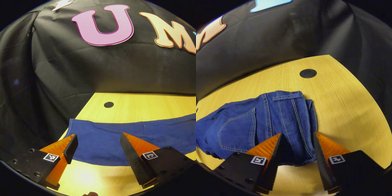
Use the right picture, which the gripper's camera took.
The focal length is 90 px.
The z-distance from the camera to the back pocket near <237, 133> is 14 centimeters.
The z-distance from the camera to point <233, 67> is 29 centimeters.
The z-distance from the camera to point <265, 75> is 31 centimeters.
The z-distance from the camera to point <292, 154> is 11 centimeters.
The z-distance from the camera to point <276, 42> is 25 centimeters.
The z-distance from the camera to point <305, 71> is 27 centimeters.
